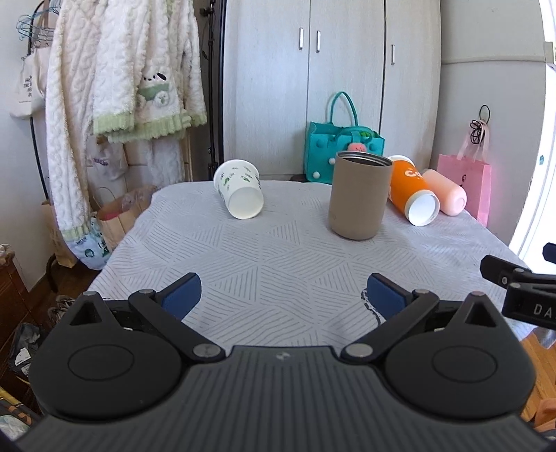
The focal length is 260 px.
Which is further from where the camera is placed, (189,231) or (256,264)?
(189,231)

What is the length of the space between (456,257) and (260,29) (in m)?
1.016

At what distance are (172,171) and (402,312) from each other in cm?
110.1

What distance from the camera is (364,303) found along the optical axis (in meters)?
0.228

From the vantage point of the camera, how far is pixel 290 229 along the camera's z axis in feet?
1.132

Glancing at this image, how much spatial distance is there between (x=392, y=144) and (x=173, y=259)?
1.147 m

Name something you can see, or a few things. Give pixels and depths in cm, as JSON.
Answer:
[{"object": "table", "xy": [278, 264], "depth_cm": 27.8}]

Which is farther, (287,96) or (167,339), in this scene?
(287,96)

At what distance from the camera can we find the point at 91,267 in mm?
975

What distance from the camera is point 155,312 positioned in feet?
0.246

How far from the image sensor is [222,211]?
38.5 centimetres

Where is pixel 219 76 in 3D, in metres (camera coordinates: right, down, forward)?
(-0.244, -0.543, 0.899)

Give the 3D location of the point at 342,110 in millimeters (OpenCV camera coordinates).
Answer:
(257, -443, 1022)

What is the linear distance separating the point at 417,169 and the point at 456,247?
1.045 m

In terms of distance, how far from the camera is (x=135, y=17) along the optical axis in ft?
1.465

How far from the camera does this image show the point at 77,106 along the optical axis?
597 mm

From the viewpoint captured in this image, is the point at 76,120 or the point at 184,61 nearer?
the point at 76,120

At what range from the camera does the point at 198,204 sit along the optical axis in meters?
0.401
